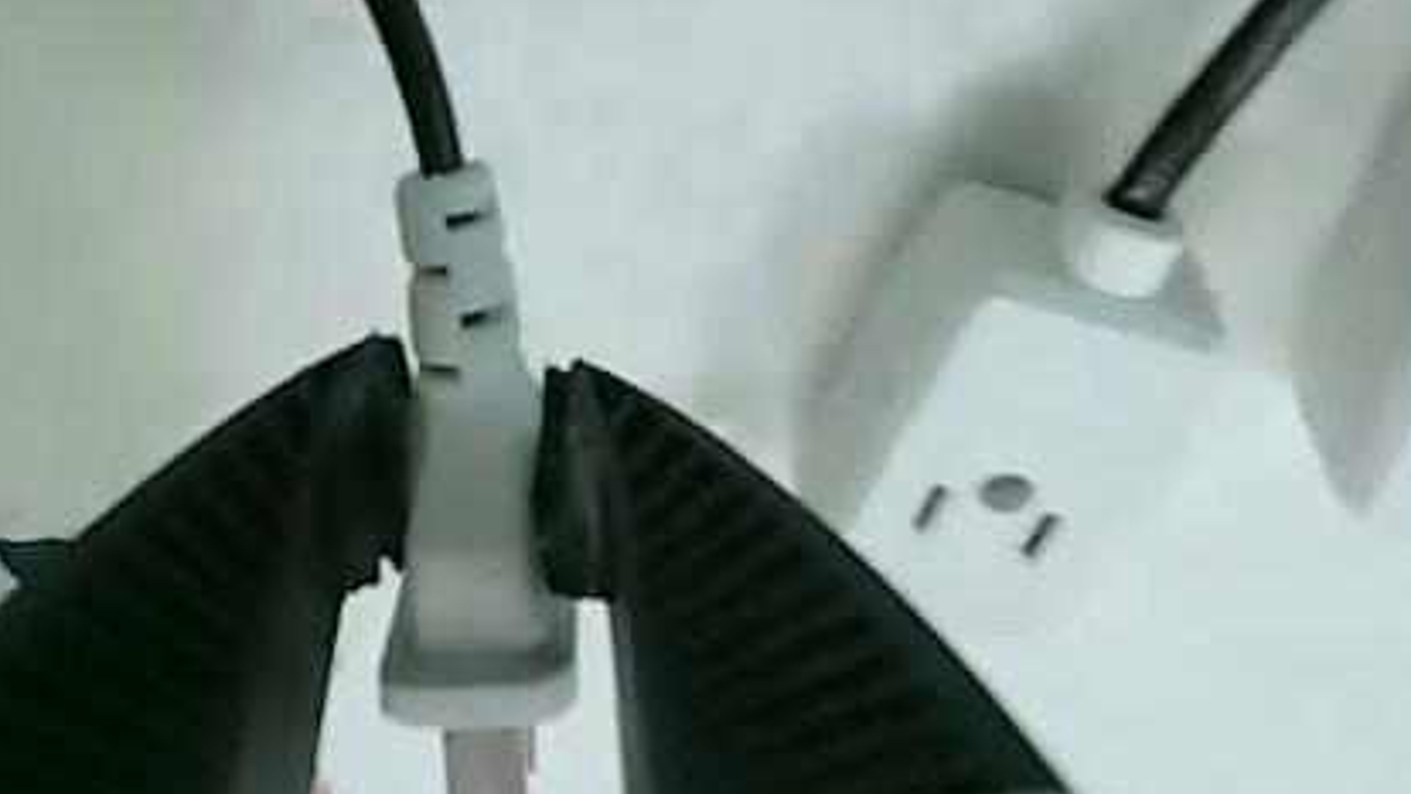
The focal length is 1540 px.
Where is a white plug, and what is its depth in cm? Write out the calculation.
Pixel: (1010, 403)
Edge pixels: (863, 321), (1162, 478)
Span in the image = sqrt((1162 - 863)^2 + (478 - 321)^2) = 338 px
Actual span ≈ 3.3 cm
Depth = focal length * actual span / span in the image = 1540 * 3.3 / 338 = 15.0 cm
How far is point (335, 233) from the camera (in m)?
0.175
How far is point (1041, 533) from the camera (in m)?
0.160
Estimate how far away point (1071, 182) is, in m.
0.156
